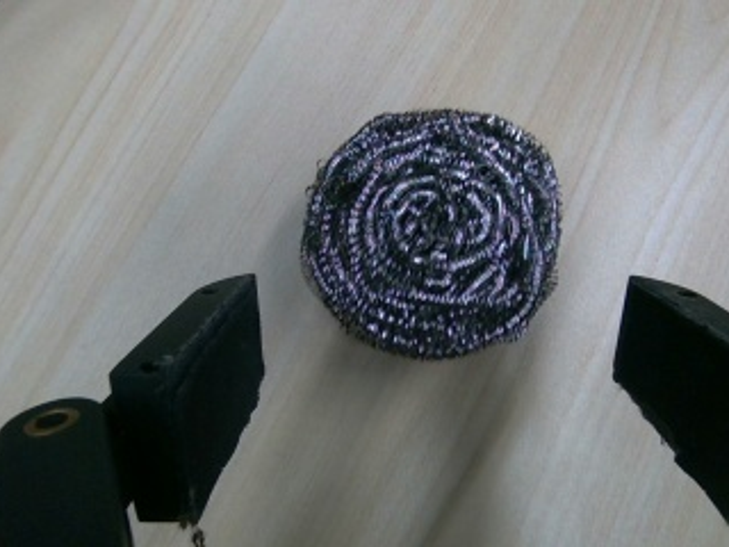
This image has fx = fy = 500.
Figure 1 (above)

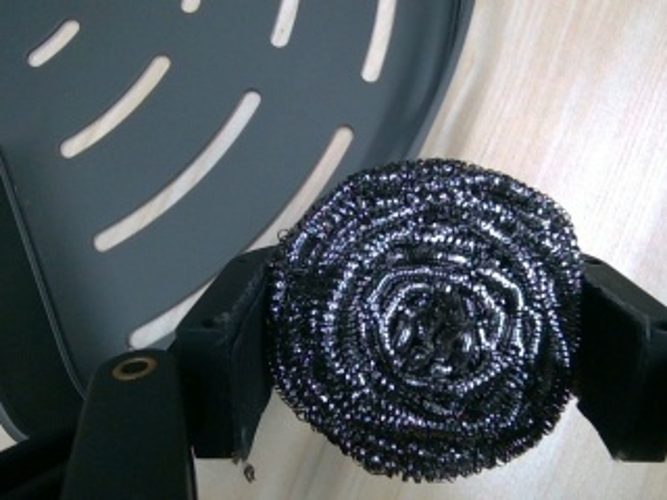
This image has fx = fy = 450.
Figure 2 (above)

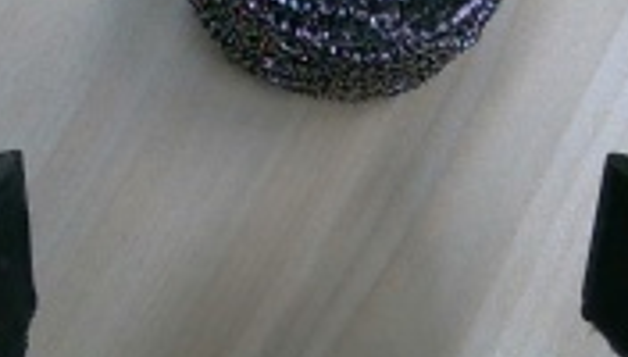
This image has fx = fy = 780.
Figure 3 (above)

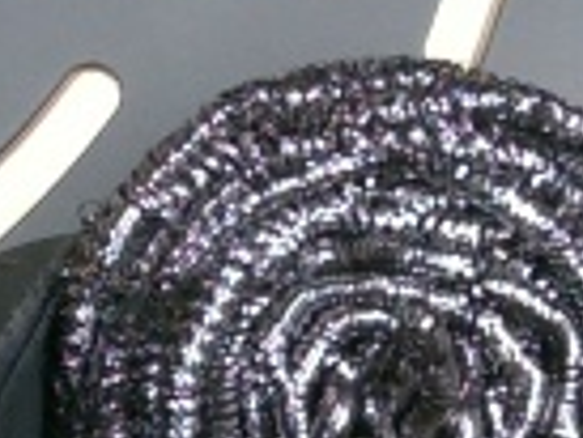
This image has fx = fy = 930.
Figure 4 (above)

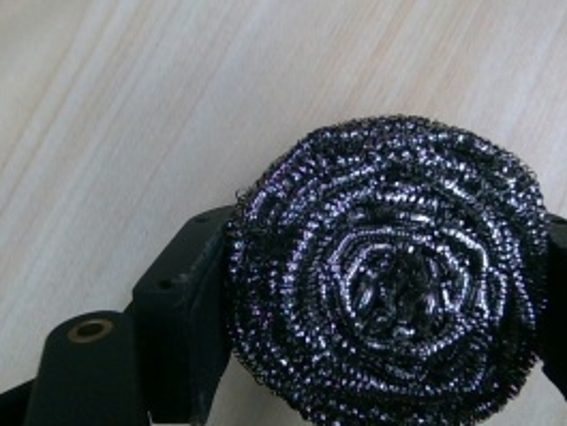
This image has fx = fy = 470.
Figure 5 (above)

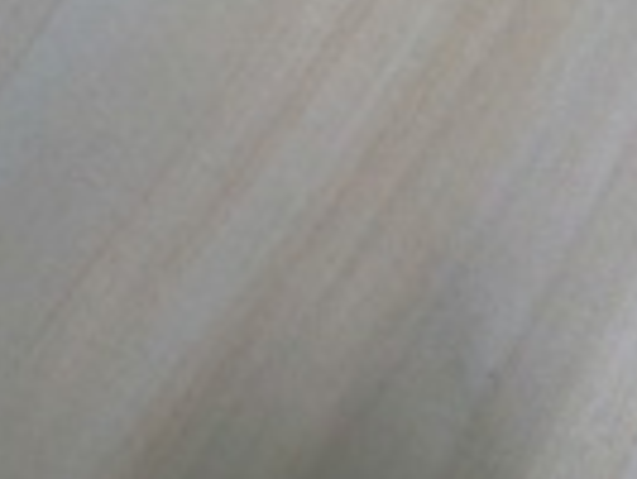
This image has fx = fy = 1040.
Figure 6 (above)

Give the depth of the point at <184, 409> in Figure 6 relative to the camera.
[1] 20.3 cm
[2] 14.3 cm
[2]
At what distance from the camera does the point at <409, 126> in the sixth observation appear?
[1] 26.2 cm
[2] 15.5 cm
[2]
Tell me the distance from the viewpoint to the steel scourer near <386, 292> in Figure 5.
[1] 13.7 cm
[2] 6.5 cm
[2]
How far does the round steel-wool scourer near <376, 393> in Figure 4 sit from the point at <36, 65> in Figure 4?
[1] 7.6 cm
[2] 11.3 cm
[1]
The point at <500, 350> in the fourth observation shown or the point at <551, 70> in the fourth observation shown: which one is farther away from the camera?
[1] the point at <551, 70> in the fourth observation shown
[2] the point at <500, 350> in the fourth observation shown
[1]
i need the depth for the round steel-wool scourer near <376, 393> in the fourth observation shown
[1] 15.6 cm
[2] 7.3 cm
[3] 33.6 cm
[2]
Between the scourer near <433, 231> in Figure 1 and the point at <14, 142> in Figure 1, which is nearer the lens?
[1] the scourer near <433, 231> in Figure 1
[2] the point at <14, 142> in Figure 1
[1]
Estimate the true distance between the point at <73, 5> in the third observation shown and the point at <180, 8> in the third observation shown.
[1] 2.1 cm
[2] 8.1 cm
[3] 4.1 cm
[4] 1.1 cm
[1]
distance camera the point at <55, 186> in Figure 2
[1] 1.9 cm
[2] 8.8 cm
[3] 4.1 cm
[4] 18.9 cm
[4]
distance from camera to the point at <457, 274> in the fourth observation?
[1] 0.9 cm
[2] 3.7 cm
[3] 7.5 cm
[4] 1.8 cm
[3]
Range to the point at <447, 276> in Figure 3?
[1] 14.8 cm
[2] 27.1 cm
[1]
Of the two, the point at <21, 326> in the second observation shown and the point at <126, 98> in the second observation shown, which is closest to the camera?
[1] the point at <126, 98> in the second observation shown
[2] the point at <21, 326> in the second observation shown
[2]
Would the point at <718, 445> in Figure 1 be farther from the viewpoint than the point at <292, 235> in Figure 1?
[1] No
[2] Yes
[1]
